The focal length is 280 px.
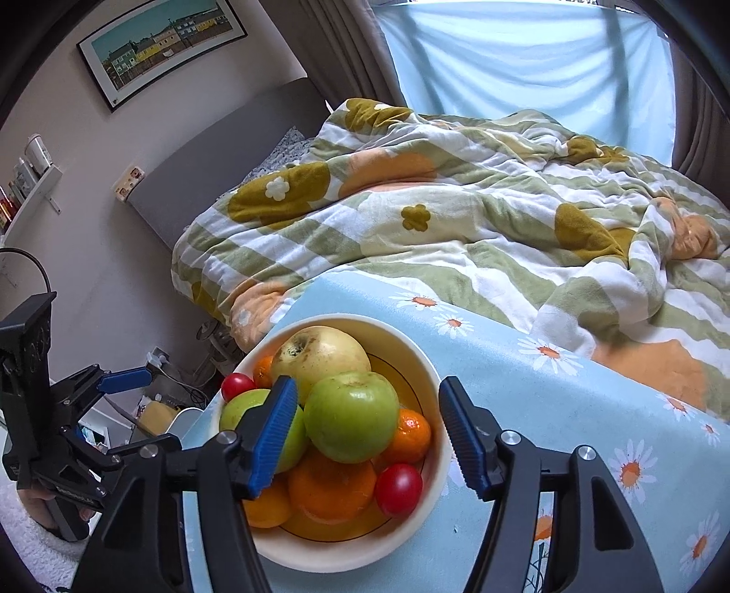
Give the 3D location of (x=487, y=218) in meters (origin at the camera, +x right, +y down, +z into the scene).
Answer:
(0.246, -0.190, 0.511)

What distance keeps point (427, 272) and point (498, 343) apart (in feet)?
0.939

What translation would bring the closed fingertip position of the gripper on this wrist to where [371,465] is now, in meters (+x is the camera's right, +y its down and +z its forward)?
(0.002, 0.056, 0.022)

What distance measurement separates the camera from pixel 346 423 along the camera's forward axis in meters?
0.126

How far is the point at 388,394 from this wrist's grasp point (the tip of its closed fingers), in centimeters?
1.5

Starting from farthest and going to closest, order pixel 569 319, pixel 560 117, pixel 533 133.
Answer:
pixel 560 117
pixel 533 133
pixel 569 319

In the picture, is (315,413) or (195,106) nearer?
(315,413)

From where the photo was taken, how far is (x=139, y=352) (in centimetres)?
97.9

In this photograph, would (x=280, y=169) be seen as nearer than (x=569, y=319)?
No

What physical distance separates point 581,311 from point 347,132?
2.920 ft

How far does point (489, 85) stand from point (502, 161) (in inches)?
26.93

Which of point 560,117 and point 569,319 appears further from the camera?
point 560,117

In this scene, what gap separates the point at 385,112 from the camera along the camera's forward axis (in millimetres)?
725

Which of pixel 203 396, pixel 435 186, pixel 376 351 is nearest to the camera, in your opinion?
pixel 376 351

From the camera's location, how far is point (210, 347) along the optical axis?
1195 mm

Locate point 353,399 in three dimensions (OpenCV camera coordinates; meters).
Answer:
(-0.006, 0.042, 0.130)

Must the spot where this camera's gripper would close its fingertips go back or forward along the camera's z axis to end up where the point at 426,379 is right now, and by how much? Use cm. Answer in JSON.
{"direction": "forward", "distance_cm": 4.6}

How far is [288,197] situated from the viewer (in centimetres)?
74.2

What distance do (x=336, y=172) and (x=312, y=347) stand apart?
0.651 meters

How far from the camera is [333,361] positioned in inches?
6.90

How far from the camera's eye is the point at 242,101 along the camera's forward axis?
949 mm

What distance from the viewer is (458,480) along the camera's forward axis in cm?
15.6

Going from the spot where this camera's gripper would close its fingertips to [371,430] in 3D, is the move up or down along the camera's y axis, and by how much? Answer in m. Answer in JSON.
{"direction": "down", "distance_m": 0.021}

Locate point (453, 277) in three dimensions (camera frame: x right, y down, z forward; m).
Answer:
(0.142, -0.056, 0.436)

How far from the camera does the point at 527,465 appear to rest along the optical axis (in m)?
0.061

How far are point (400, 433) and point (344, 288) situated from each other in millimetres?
183

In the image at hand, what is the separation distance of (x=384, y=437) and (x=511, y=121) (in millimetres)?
1091
